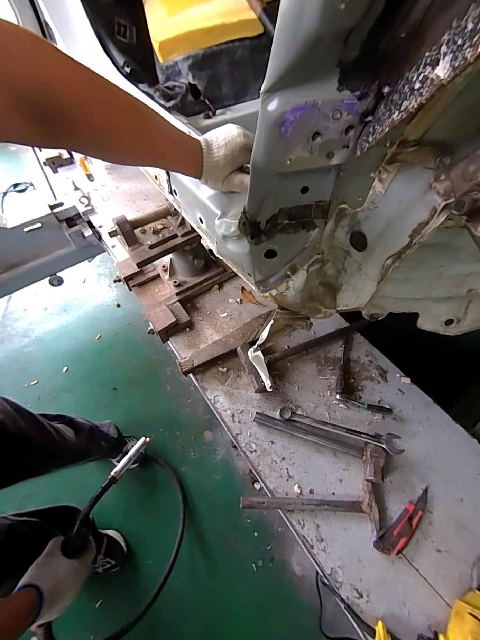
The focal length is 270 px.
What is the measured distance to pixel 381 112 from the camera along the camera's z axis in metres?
0.223

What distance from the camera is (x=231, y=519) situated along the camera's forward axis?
101.5 centimetres

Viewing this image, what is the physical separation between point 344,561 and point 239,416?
366 mm

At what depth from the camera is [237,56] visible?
28.46 inches

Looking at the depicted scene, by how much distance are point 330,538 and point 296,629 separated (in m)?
0.668

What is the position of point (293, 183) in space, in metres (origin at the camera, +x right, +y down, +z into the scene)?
(0.061, -0.155, 0.310)

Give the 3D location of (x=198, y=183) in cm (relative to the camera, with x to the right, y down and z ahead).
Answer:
(-7.9, -26.0, 51.7)

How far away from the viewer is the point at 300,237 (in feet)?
1.214

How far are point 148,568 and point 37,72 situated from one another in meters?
1.275

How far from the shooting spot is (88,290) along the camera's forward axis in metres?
1.622

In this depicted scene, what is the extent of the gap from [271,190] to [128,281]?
74.3 centimetres

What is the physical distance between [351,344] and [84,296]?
1.489 metres

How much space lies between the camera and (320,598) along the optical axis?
0.878 m

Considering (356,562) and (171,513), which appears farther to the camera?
(171,513)

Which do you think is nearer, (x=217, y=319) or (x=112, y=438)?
(x=217, y=319)

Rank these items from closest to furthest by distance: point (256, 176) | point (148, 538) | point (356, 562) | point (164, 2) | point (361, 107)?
point (361, 107) → point (256, 176) → point (356, 562) → point (164, 2) → point (148, 538)

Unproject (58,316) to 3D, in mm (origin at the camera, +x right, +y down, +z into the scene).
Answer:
(-1018, -20, 1524)

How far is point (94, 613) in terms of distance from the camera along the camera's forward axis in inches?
35.30

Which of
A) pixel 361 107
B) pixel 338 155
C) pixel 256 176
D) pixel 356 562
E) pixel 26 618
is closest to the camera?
pixel 361 107

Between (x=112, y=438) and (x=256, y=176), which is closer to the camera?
(x=256, y=176)

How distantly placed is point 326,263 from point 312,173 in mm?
163

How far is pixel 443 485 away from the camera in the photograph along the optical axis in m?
0.638

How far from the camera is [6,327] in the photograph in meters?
1.480
